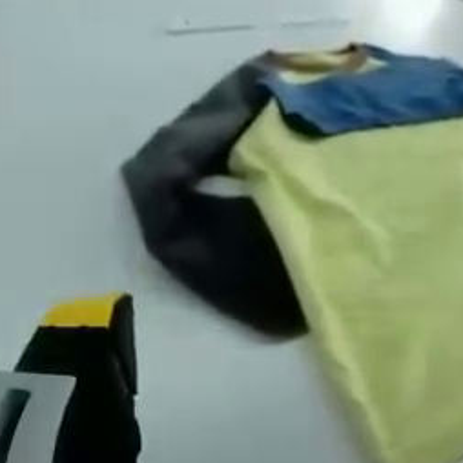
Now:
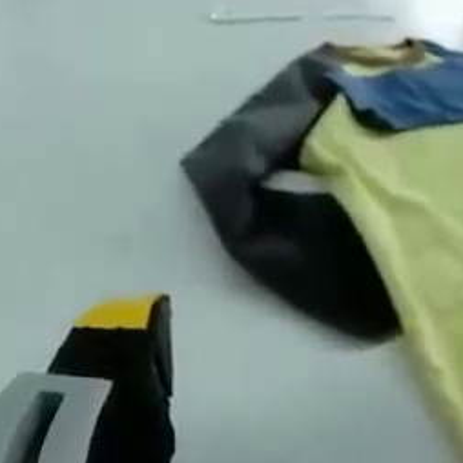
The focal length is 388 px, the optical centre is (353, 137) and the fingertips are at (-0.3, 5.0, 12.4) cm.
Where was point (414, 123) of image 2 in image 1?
[345, 127]
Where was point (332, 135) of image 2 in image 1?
[260, 141]
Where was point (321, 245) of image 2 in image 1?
[239, 246]
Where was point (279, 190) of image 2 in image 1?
[207, 194]
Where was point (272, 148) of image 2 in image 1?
[200, 154]
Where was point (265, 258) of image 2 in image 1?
[185, 260]
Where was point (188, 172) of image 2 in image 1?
[125, 178]
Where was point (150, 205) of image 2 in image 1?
[91, 213]
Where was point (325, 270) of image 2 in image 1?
[240, 271]
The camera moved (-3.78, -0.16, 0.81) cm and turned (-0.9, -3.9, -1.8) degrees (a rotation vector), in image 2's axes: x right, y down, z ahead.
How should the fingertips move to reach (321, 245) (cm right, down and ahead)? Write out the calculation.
Match in image 1: (239, 246)
Lens distortion: too large to triangulate
Depth ≈ 21.8 cm
Right of the camera ≈ -1.9 cm
Down from the camera ≈ 6.2 cm
Offset = (right, down, depth) - fingertips = (-1.9, 6.2, 21.8) - (-0.3, 5.0, 12.4) = (-1.6, 1.2, 9.4) cm
Between the fingers? no
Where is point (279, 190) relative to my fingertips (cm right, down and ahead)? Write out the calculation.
Match in image 1: (207, 194)
Lens distortion: too large to triangulate
Depth ≈ 24.0 cm
Right of the camera = (x - centre x) * depth / focal length = (279 - 353) * 24.0 / 388 = -4.6 cm
Down from the camera = (y - centre y) * depth / focal length = (190 - 137) * 24.0 / 388 = 3.3 cm
Offset = (right, down, depth) - fingertips = (-4.6, 3.3, 24.0) - (-0.3, 5.0, 12.4) = (-4.3, -1.7, 11.6) cm
Between the fingers? no
